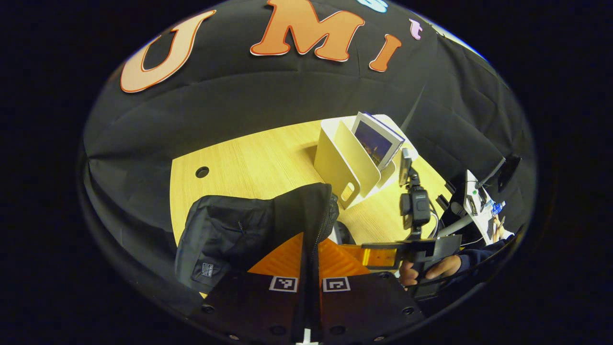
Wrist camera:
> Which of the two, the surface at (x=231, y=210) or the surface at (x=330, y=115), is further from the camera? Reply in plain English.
It's the surface at (x=330, y=115).
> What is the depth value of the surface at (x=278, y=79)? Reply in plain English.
It's about 434 mm away.
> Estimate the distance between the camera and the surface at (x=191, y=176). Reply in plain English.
The camera is 459 mm from the surface at (x=191, y=176).
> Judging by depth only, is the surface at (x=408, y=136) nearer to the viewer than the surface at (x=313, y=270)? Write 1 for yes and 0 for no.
0
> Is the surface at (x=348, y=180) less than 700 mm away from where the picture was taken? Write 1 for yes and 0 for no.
1
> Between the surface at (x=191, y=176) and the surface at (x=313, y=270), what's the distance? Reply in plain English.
Roughly 581 mm.
